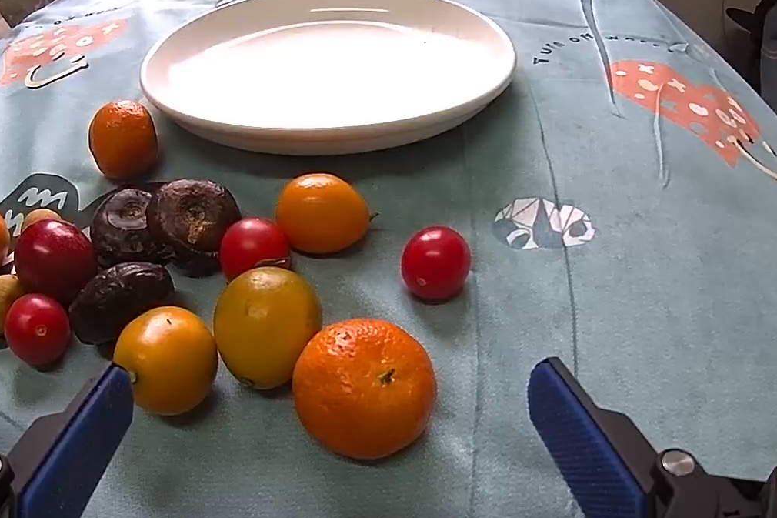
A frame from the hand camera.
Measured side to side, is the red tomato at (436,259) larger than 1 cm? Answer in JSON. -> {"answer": true}
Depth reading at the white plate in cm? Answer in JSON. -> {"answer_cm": 33.3}
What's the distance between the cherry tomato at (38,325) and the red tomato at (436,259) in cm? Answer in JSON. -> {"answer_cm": 16.2}
